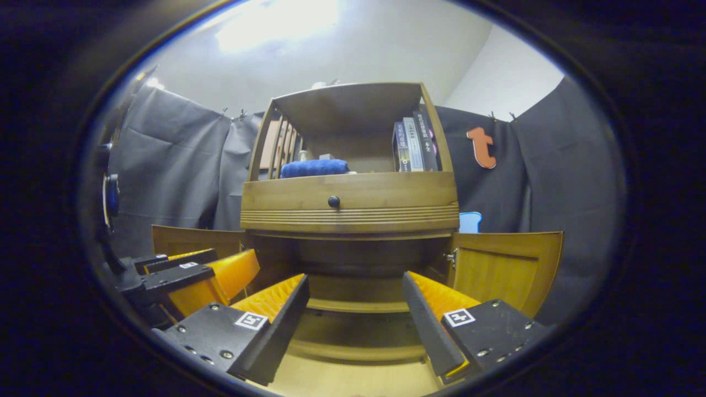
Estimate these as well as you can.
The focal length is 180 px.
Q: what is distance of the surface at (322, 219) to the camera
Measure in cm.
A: 37.1 cm
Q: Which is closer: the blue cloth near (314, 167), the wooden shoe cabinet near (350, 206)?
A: the wooden shoe cabinet
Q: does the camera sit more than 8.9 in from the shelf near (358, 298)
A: yep
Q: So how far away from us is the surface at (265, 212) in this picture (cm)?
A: 38.9 cm
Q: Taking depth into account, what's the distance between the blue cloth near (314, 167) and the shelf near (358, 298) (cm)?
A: 42.6 cm
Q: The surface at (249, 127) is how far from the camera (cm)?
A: 92.0 cm
